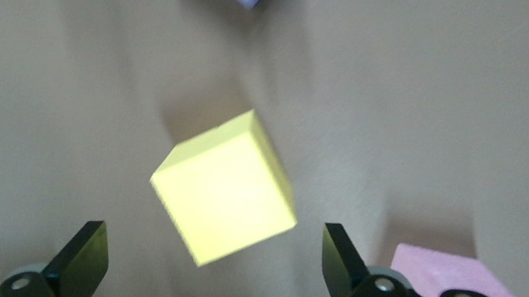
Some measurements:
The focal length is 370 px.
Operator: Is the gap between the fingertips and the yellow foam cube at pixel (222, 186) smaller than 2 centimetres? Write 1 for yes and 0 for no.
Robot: 0
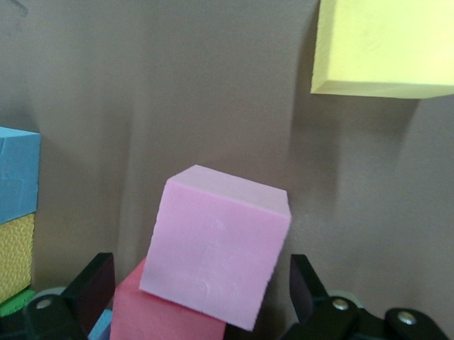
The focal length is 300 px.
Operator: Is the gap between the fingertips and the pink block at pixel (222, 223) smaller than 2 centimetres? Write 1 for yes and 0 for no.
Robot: 0
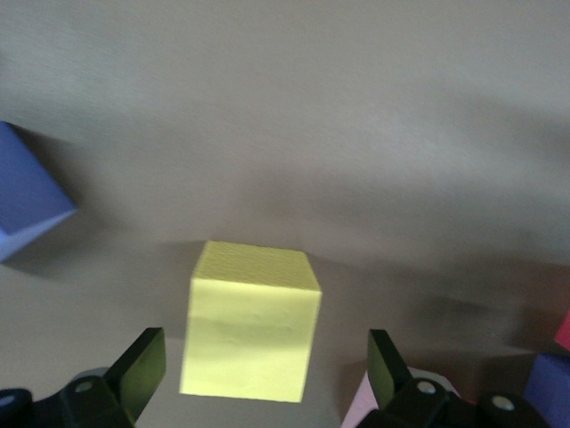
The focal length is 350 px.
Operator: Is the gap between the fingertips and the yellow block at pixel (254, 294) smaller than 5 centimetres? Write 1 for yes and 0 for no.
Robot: 1
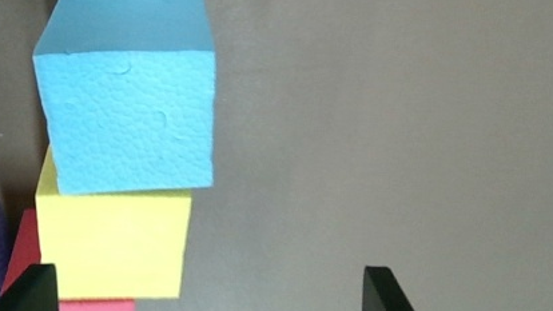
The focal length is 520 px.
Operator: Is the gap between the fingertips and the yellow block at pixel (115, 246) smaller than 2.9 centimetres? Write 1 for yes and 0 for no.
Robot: 0
